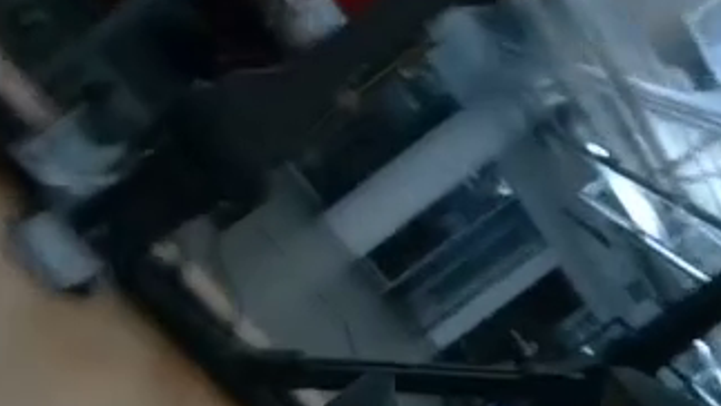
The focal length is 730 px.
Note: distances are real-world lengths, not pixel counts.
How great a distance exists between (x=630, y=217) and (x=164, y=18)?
2.949 meters

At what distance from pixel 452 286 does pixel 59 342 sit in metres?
4.214

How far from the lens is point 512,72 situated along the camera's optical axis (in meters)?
4.563

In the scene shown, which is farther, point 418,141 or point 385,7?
point 418,141

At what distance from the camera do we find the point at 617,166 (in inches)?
175.56

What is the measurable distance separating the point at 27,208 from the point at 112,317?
3.38 inches

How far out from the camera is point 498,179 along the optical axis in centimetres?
455.2

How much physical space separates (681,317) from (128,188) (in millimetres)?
462

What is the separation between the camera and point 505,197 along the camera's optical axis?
4.548m

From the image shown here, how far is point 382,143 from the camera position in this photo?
4605 mm

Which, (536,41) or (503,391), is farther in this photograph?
(536,41)

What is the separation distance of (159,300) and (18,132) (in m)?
0.147

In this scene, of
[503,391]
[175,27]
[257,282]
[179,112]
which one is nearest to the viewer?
[179,112]

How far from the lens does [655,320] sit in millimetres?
615

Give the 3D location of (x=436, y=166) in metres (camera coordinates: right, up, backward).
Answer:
(0.487, 0.227, -4.575)

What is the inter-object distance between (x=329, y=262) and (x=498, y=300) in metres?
1.117

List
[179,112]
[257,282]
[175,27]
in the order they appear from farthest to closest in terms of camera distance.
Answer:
[257,282], [175,27], [179,112]

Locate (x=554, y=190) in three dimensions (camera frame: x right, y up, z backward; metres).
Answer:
(1.240, 0.078, -4.529)

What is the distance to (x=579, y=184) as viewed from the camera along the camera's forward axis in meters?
4.513

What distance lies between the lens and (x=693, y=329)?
603 mm

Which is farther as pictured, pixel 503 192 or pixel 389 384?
pixel 503 192

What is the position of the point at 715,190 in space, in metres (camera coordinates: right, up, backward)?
(2.190, 0.082, -4.276)

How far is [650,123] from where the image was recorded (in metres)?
4.366
